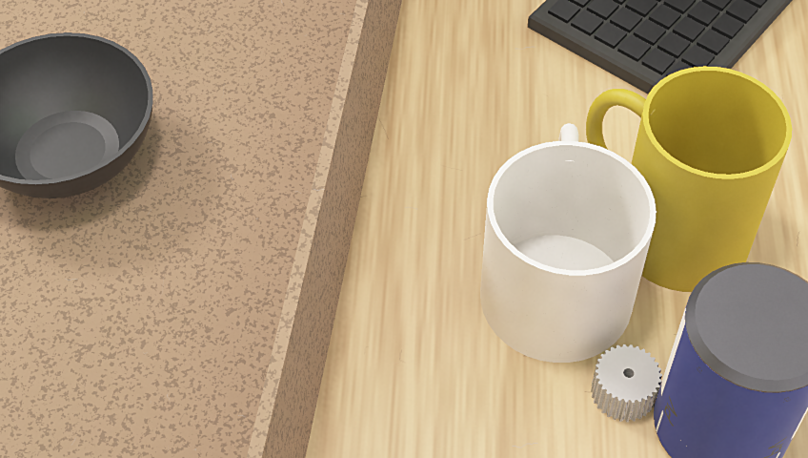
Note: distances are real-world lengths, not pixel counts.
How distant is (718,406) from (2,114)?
481 millimetres

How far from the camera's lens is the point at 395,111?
0.85 meters

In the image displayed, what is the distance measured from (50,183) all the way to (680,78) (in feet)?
1.21

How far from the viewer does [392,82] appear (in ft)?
2.83

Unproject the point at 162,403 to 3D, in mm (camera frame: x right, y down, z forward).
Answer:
(-135, 97, 717)

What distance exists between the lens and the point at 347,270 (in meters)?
0.77

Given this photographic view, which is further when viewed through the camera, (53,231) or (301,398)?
(53,231)

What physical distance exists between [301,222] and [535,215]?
0.473 feet

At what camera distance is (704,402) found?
633mm

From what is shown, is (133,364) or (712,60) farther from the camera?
(712,60)

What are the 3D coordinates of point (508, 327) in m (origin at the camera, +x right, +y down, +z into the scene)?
(0.059, 0.056, 0.727)

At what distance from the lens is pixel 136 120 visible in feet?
2.67

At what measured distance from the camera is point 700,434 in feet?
2.15

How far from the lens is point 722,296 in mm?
630

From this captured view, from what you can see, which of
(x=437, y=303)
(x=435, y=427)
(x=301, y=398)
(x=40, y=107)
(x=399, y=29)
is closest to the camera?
(x=301, y=398)

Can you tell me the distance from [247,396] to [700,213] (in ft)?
0.89

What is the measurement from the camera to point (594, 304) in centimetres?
68.8
